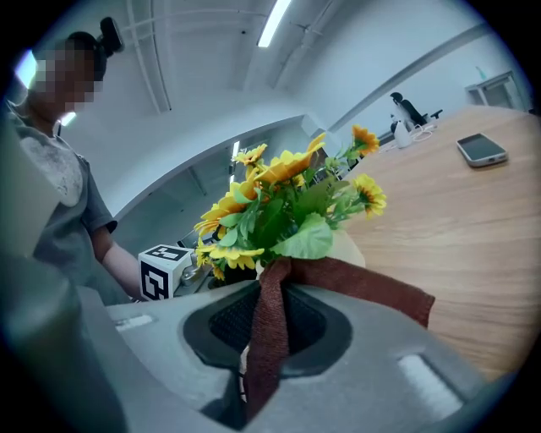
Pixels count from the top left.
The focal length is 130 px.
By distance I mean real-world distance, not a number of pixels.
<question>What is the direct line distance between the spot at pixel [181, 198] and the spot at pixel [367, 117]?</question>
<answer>Measured point to point, the spot at pixel [181, 198] and the spot at pixel [367, 117] are 6.63 meters apart.</answer>
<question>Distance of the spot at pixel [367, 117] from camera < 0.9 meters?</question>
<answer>no</answer>
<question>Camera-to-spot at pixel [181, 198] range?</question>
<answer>The spot at pixel [181, 198] is at a depth of 4.74 meters.</answer>
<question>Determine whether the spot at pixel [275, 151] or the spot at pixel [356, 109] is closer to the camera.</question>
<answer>When the spot at pixel [275, 151] and the spot at pixel [356, 109] are compared by distance to the camera, the closer is the spot at pixel [356, 109].</answer>
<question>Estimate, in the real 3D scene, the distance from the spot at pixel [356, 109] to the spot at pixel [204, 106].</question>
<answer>The spot at pixel [204, 106] lies at a distance from the spot at pixel [356, 109] of about 3.02 meters.</answer>
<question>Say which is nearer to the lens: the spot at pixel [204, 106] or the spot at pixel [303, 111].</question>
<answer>From the camera's viewpoint, the closer of the spot at pixel [204, 106] and the spot at pixel [303, 111] is the spot at pixel [204, 106].</answer>
